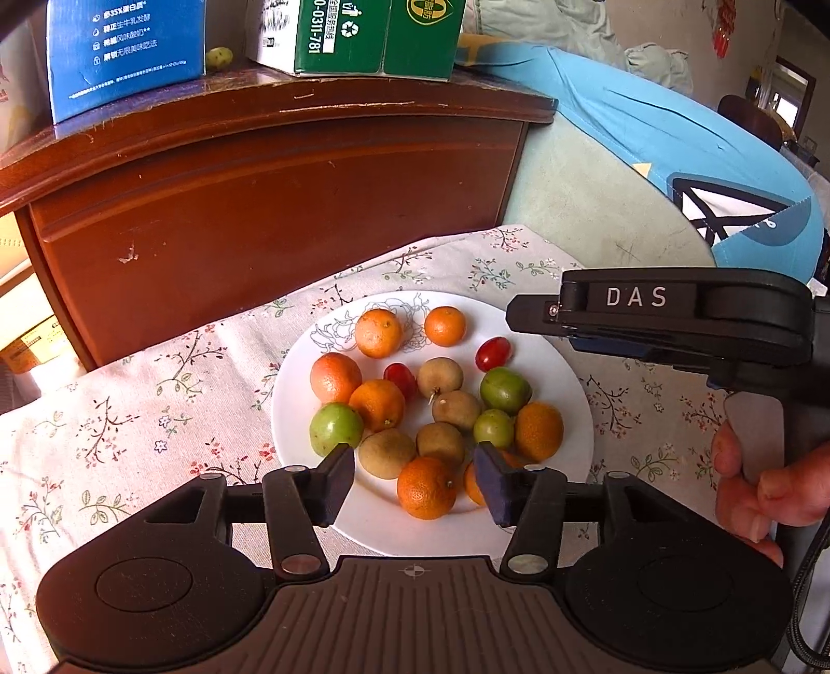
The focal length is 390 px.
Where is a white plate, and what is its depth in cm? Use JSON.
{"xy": [568, 378], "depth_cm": 26.1}
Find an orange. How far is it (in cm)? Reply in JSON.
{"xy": [426, 489], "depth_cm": 17.6}
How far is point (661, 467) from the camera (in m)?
0.229
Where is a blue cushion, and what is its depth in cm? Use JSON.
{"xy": [674, 151], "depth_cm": 24.6}
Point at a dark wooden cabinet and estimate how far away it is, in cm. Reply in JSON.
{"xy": [270, 197], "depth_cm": 24.3}
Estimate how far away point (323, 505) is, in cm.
9.3
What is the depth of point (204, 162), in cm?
19.2
